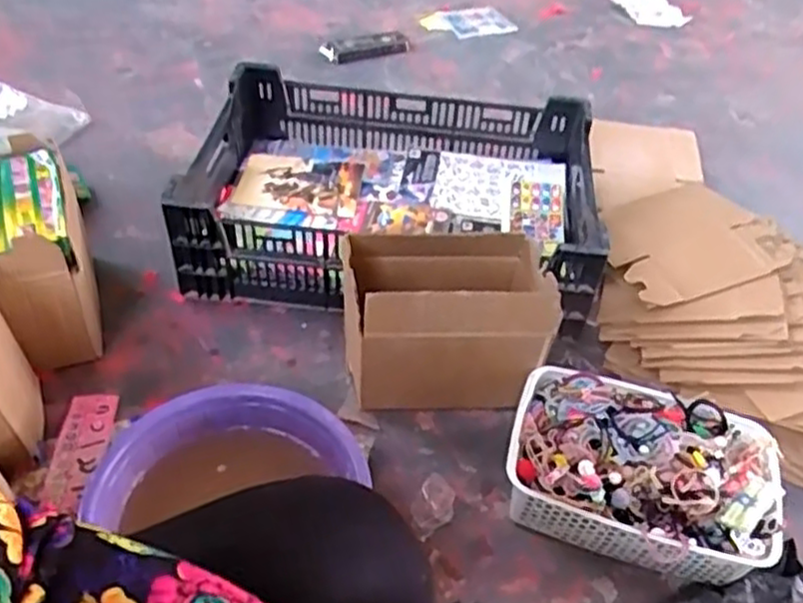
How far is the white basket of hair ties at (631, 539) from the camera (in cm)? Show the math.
Opposite edges: (507, 446), (782, 533)
Real size ≈ 33.7 cm
Size in pixels = sqrt((782 - 507)^2 + (533 - 446)^2) = 288 px
Focal length ≈ 720 px
Depth = focal length * real size / size in pixels = 720 * 33.7 / 288 = 84.3 cm
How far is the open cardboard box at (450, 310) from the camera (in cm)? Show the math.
Opposite edges: (344, 322), (561, 322)
Real size ≈ 27.6 cm
Size in pixels = 561 - 344 = 217 px
Depth = focal length * real size / size in pixels = 720 * 27.6 / 217 = 91.6 cm
